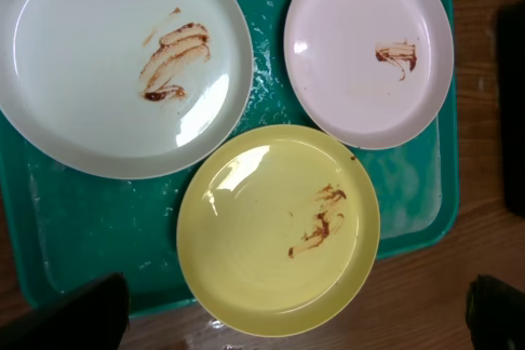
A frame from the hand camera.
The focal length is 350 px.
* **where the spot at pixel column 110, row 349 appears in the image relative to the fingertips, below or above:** below
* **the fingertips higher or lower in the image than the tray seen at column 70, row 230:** lower
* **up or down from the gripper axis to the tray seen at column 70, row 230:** down
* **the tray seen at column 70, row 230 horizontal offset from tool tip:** 17.7cm left
